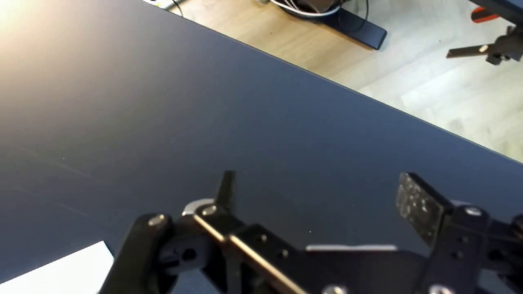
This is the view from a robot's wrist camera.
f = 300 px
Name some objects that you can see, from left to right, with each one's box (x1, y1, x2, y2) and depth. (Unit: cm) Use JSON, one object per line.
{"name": "white paper sheet", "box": [0, 241, 114, 294], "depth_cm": 45.2}
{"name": "black metal stand base", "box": [316, 9, 387, 50], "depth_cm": 123.9}

